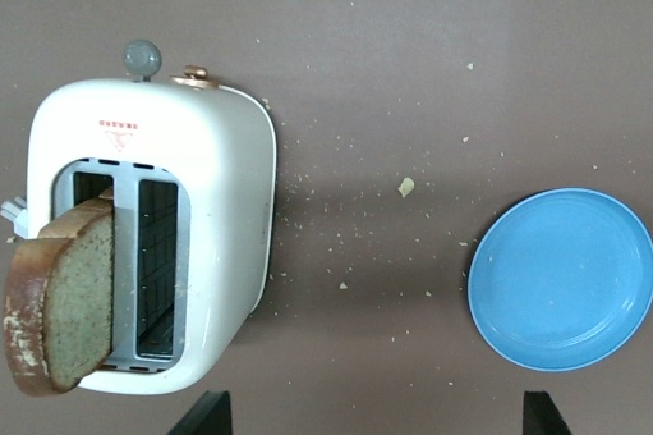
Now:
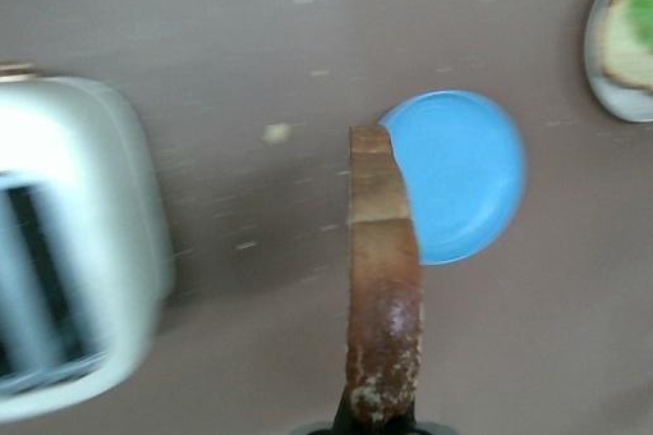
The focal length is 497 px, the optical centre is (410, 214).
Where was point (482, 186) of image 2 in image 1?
[604, 300]
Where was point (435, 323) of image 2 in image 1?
[509, 429]
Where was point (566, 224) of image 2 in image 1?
out of view
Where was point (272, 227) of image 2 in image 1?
[374, 276]
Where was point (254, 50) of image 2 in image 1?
[410, 102]
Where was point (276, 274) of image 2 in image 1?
[363, 324]
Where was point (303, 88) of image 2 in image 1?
[445, 150]
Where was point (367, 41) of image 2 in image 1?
[523, 119]
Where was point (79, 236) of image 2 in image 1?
[195, 240]
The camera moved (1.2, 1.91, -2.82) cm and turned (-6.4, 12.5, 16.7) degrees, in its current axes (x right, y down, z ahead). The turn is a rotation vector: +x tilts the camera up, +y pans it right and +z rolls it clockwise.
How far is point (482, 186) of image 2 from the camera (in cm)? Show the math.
Match in image 1: (604, 300)
Lens distortion: small
Without the rotation = (604, 300) rotated by (6.4, -12.5, -16.7) degrees = (495, 201)
Shift in y = 201 − 186 = 15 px
Pixels from centre = 201 − 214 = -13 px
Depth = (focal length × move down − pixels from centre × move ahead) ÷ shift = (497 × 1.91 − (-13) × (-2.82)) ÷ 15 = (949.27 − 36.66) ÷ 15 = 912.61 ÷ 15 = 60.8 cm
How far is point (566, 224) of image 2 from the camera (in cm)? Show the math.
Match in image 1: out of view, so can't triangulate
Depth ≈ 67.4 cm
